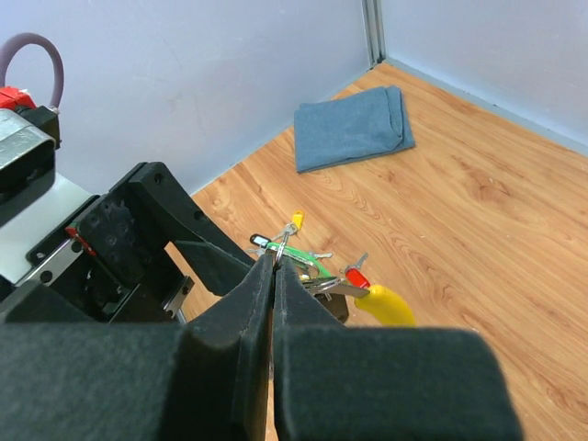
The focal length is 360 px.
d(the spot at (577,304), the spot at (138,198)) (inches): 22
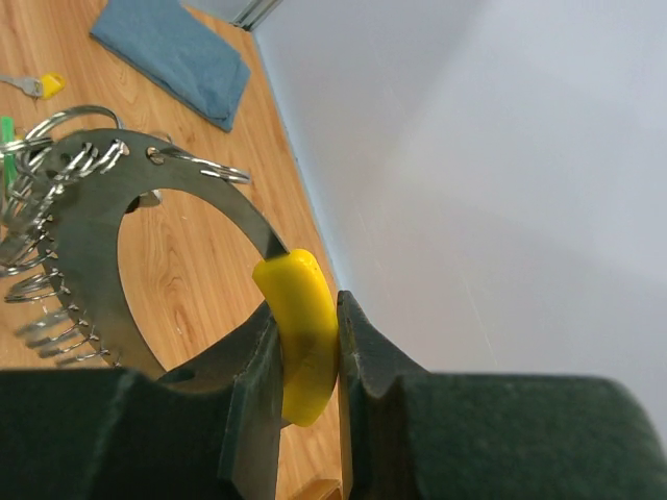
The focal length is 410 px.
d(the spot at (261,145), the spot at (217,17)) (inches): 13
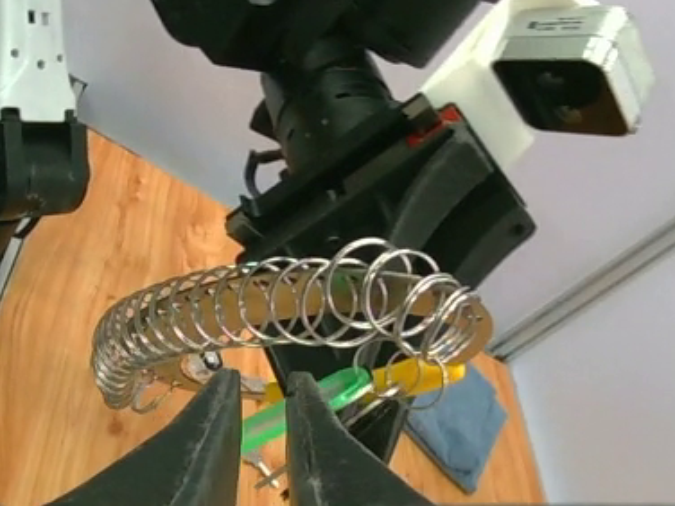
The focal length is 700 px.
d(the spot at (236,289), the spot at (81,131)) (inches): 14
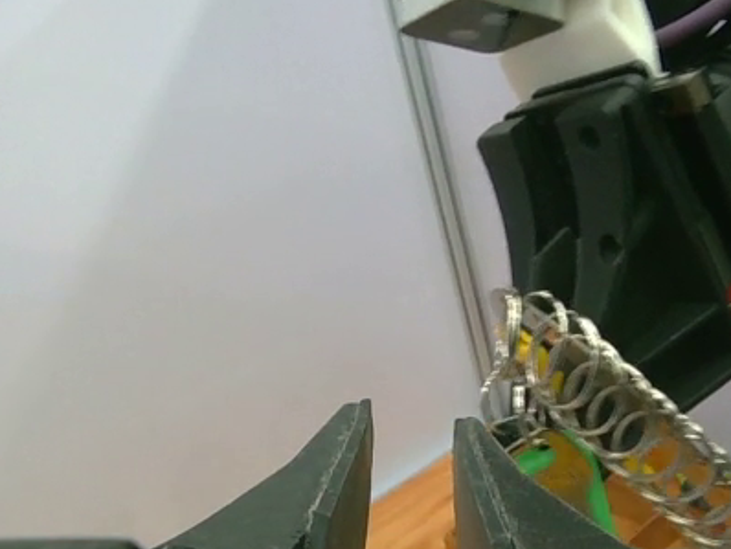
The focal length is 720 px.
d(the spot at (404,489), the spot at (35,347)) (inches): 20
